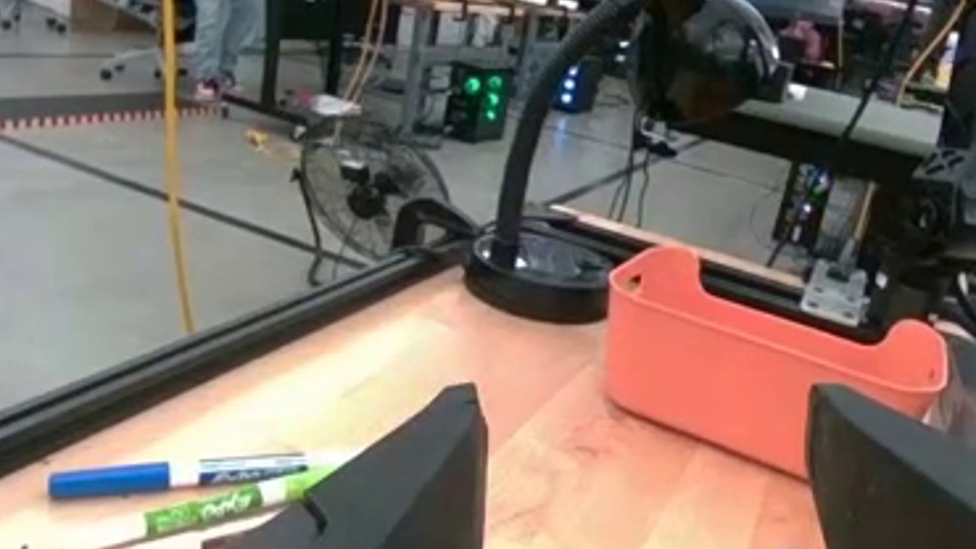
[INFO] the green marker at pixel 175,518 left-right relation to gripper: Left
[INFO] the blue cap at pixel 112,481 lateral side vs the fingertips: Left
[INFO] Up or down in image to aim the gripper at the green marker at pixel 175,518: Down
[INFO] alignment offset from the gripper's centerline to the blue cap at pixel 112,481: Left by 20 cm and down by 16 cm
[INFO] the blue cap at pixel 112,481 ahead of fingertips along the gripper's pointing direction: 22 cm
